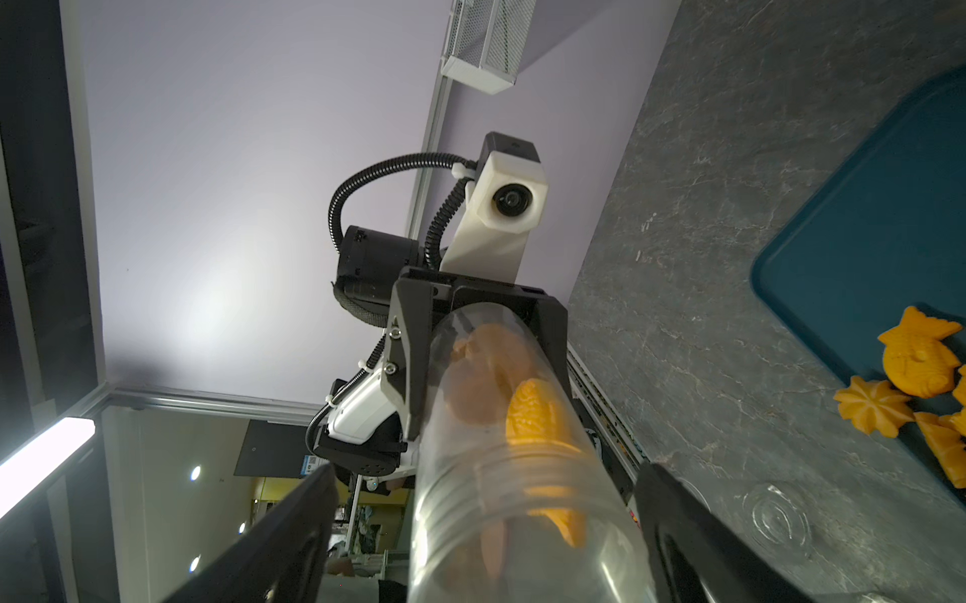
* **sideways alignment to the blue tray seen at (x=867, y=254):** 338 mm right.
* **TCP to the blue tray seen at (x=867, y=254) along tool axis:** 224 mm.
